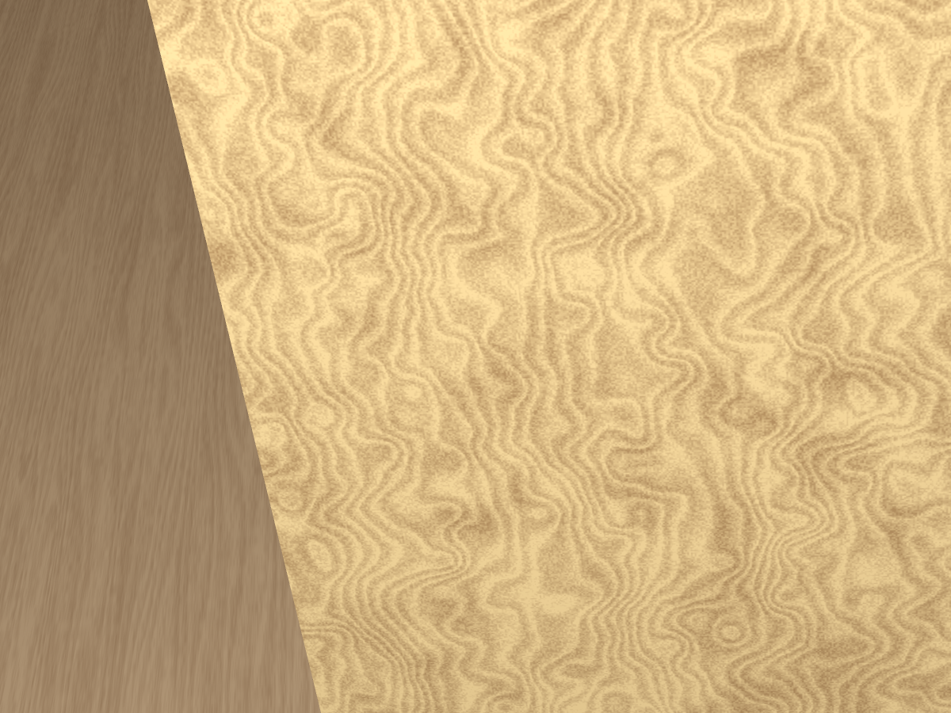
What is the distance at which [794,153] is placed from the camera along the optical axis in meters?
0.29

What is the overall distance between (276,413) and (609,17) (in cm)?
10.4

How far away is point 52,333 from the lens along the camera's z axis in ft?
3.29

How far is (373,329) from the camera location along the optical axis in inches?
12.79

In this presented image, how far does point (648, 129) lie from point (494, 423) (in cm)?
6.9

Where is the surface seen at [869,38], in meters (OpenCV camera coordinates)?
(0.063, -0.051, 0.281)

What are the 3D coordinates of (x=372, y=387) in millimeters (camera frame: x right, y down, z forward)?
(-19, 6, 333)

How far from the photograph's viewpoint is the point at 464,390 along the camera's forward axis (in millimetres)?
331

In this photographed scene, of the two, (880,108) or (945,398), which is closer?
(880,108)

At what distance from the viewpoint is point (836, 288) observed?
310mm

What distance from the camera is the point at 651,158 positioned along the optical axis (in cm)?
29.8

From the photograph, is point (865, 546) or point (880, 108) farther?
point (865, 546)

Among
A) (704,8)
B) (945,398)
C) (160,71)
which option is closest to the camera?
(704,8)

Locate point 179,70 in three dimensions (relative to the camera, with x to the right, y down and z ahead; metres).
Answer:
(-0.050, -0.048, 0.298)

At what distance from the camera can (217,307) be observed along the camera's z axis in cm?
100.3

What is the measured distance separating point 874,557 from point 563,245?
0.09 meters

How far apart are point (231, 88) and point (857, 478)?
13.7cm

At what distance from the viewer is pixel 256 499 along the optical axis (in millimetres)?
857

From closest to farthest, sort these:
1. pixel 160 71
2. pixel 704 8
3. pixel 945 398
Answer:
pixel 704 8, pixel 945 398, pixel 160 71

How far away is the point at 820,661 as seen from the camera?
1.190 feet

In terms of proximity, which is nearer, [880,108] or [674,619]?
[880,108]

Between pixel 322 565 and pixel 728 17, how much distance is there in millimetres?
144
